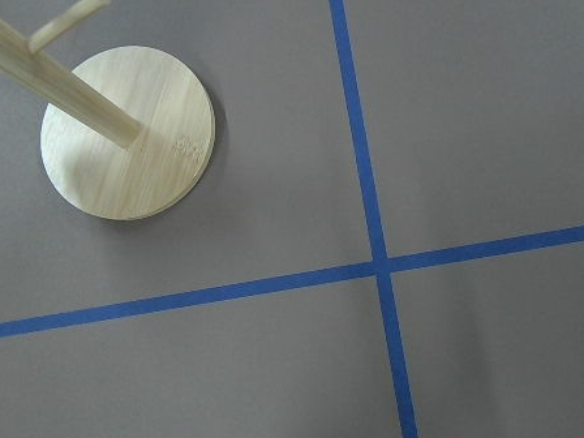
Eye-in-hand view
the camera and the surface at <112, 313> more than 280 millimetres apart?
yes
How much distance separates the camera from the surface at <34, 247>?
458 millimetres
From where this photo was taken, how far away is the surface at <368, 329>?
405 millimetres
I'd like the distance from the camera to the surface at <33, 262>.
456 millimetres
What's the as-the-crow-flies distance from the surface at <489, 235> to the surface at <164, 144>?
234 millimetres
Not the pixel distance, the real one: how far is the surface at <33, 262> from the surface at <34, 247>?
11 millimetres
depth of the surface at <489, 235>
399 millimetres
